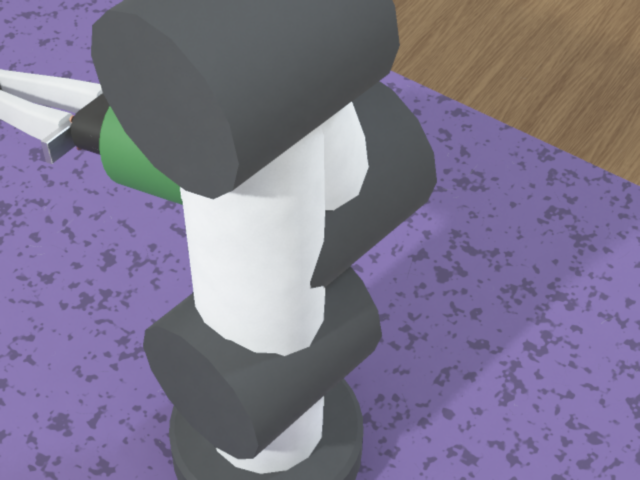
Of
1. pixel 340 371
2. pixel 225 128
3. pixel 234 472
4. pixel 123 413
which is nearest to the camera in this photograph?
pixel 225 128

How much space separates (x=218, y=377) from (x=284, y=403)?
4.5cm

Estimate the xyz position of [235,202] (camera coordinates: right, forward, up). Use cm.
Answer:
(-4.2, 64.8, 1.9)

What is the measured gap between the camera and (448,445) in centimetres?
90.5

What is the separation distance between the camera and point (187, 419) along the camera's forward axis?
81.6cm

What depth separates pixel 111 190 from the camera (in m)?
1.052

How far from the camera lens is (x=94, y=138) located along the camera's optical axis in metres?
0.823

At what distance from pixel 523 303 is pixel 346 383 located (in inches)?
6.62

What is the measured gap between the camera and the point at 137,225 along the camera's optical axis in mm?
1029

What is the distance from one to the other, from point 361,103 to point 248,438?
20.5cm

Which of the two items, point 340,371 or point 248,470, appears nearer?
point 340,371

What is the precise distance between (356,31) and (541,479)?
0.412 metres

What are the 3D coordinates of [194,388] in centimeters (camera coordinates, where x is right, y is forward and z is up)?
(-7.5, 77.6, -8.8)

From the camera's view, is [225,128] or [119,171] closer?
[225,128]

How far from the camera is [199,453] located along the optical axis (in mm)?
859

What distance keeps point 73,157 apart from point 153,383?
23.6 cm

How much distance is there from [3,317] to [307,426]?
0.904 feet

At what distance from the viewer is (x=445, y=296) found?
3.241 feet

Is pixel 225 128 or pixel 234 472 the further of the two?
pixel 234 472

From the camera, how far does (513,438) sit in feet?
2.984

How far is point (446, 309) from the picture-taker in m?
0.980

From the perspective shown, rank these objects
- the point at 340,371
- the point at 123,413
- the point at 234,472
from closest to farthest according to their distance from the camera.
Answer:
the point at 340,371
the point at 234,472
the point at 123,413

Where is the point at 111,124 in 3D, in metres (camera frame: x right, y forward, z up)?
(-0.128, 0.798, 0.071)
